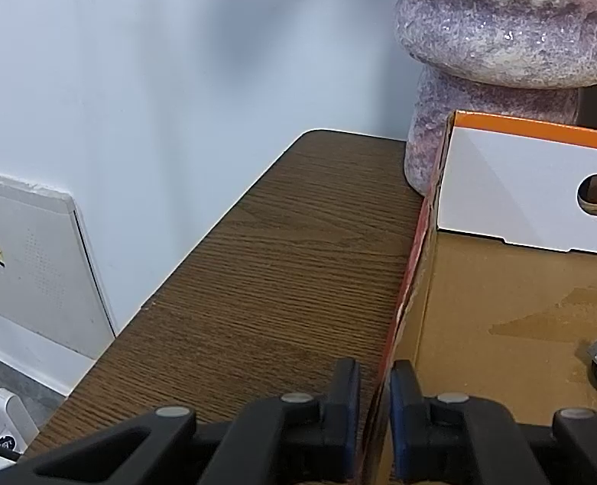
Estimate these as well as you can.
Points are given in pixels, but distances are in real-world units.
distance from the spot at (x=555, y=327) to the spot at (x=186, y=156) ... 423 mm.
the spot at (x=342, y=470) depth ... 93 mm.
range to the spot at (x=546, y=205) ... 297 mm.
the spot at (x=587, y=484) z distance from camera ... 68 mm.
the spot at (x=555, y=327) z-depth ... 260 mm.
